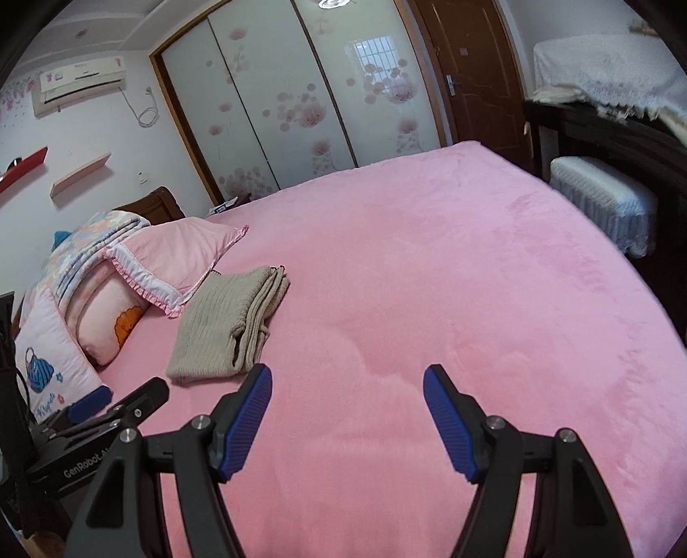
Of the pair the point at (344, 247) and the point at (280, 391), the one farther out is the point at (344, 247).
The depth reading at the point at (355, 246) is 26.4 in.
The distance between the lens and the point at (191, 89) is 64.2 in.
